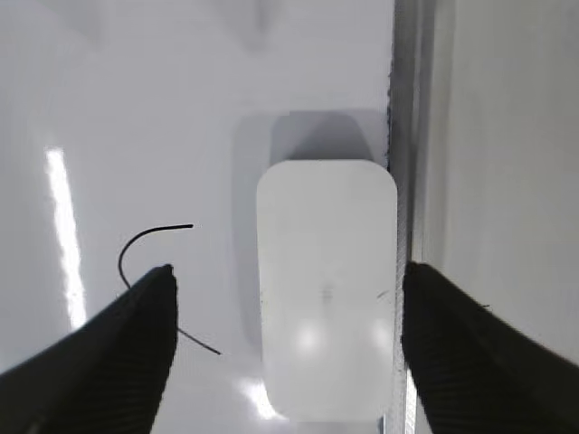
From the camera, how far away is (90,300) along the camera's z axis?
0.245m

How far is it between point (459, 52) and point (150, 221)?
168 mm

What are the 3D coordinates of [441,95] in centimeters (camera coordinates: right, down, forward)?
(6.9, -4.9, 20.5)

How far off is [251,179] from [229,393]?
12.6 cm

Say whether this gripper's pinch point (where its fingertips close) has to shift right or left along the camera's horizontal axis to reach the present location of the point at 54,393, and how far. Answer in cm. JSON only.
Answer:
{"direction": "left", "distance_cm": 3.4}

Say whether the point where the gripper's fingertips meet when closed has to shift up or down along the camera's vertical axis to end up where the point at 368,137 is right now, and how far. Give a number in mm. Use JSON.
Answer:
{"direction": "up", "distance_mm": 55}

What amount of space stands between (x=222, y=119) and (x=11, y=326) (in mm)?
173

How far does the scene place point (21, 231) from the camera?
0.238 m

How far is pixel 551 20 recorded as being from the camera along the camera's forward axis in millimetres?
193

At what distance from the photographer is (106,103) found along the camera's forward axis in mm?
214

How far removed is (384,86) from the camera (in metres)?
0.200

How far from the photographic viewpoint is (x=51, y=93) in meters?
0.215

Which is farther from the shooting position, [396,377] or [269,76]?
[396,377]

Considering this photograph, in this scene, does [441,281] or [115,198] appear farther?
[115,198]

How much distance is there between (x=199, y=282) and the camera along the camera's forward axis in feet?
0.775

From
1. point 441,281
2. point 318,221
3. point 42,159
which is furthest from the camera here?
point 42,159

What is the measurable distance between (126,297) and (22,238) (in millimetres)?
176

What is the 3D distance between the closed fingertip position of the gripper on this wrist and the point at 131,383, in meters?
0.045

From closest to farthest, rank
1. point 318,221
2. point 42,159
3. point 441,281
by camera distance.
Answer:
point 441,281 < point 318,221 < point 42,159

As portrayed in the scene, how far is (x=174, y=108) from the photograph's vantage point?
8.32 inches

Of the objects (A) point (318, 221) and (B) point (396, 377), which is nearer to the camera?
(A) point (318, 221)

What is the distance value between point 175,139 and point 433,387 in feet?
0.532

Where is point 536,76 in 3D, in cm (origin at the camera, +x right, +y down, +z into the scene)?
(10.9, -5.6, 20.0)

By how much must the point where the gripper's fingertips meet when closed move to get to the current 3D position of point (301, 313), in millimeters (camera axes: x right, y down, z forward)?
(6, 28, 91)

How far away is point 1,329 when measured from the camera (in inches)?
10.05

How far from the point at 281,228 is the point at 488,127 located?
0.107 m

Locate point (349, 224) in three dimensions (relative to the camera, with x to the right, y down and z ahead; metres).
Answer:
(0.026, 0.011, 0.196)
